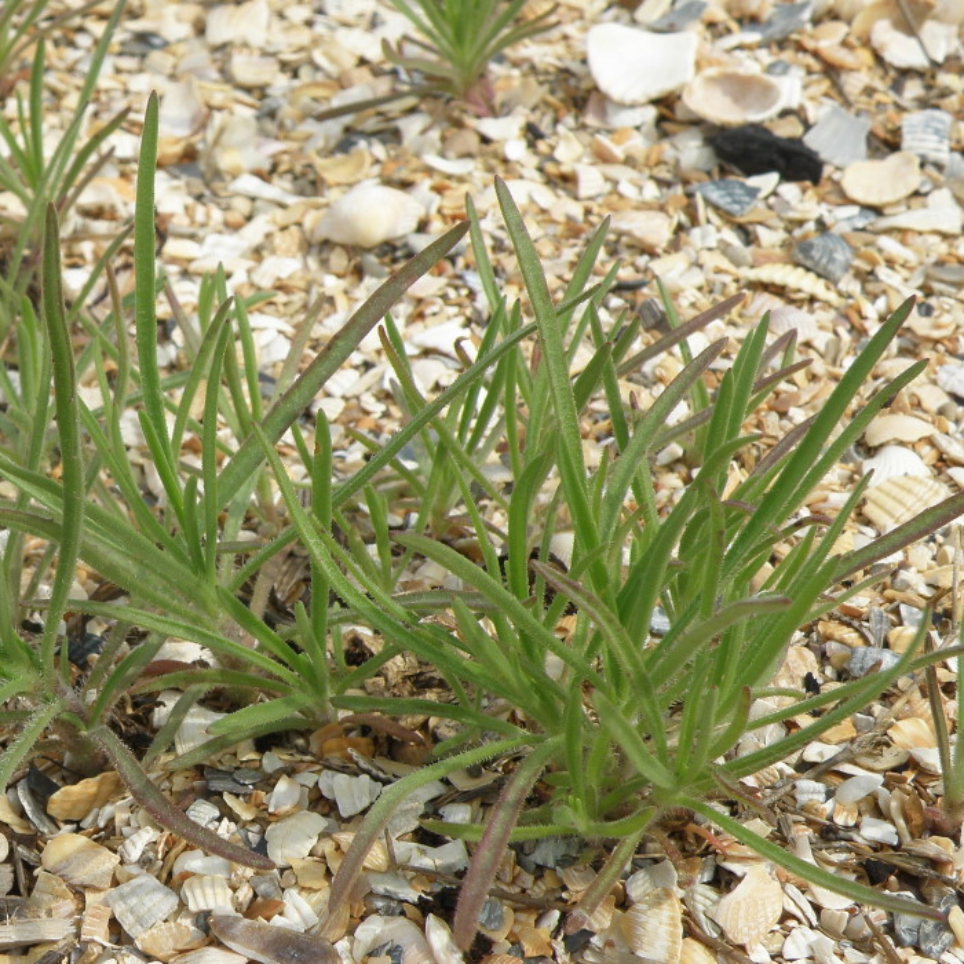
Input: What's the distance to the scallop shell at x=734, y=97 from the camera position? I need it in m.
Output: 0.534 m.
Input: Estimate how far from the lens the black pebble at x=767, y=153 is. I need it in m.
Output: 0.518 m.
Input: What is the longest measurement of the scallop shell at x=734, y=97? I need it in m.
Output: 0.027 m.
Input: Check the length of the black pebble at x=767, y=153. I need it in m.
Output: 0.030 m.
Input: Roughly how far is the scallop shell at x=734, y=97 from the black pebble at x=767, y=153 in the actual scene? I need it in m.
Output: 0.024 m.
